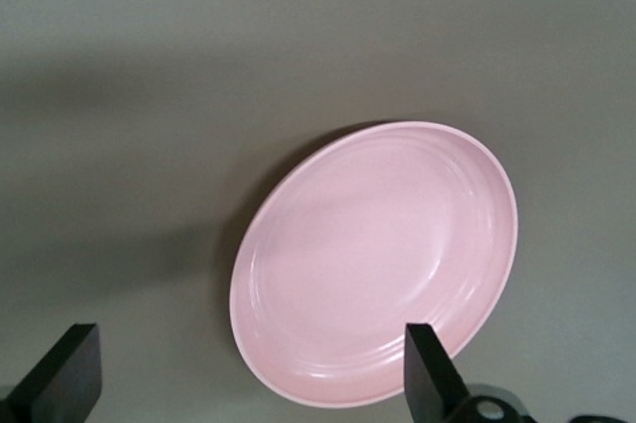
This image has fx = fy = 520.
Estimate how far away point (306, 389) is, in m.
0.33
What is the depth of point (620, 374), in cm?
48.9
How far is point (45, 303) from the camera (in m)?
0.27
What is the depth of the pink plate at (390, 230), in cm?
31.5
